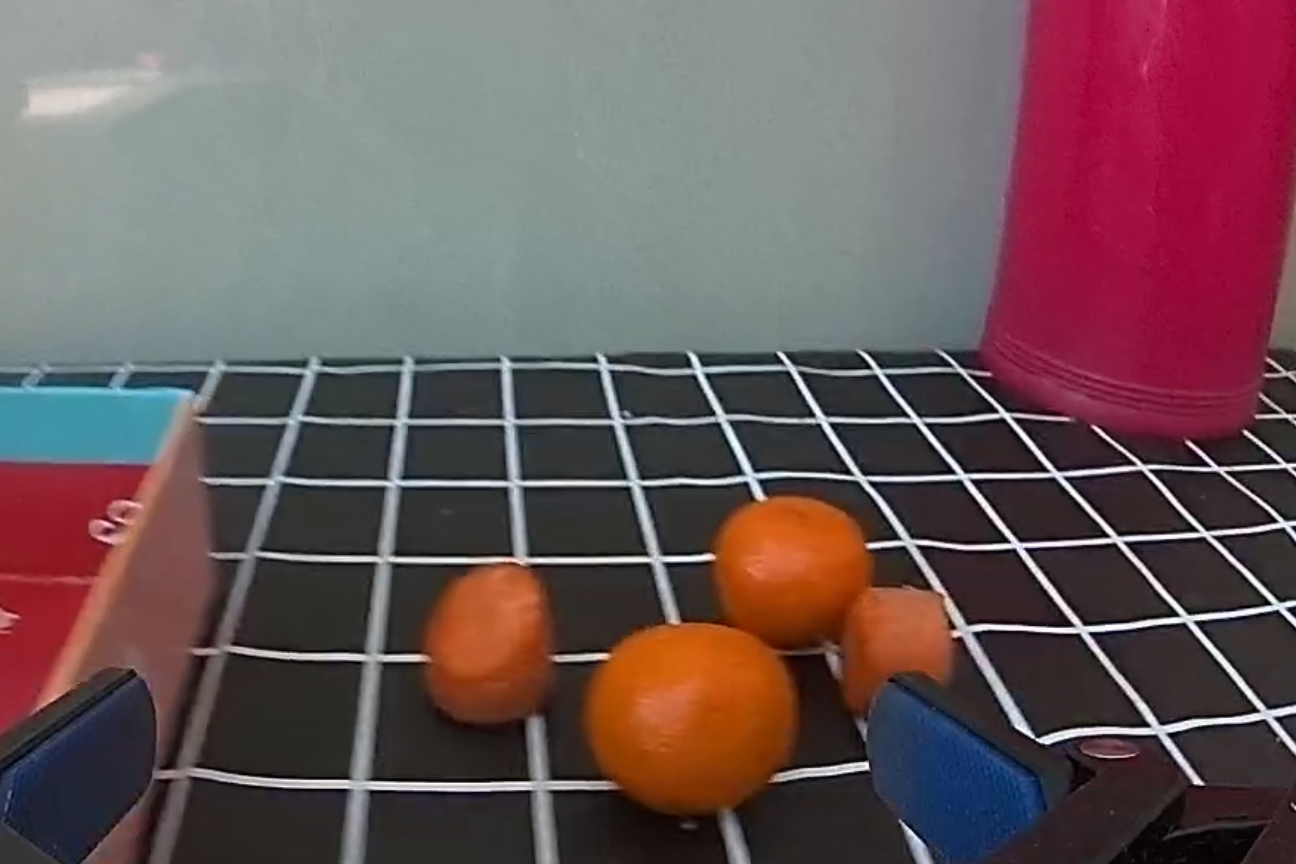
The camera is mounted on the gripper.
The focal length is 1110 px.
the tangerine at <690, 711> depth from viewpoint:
21 centimeters.
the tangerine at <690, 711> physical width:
4 centimeters.
